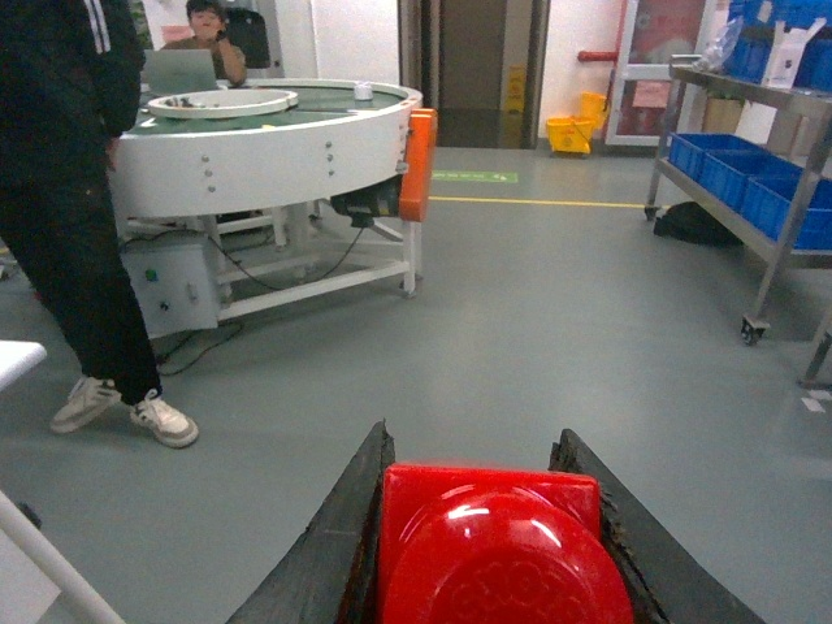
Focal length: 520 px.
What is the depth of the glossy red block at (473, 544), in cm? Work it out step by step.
Physical size: about 2.8 cm
Edge pixels: (380, 544), (599, 544)
Apparent size = 599 - 380 = 219 px
Distance = focal length * physical size / apparent size = 520 * 2.8 / 219 = 6.6 cm
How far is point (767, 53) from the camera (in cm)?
221.7
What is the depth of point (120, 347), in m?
1.510
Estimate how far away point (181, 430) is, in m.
1.562
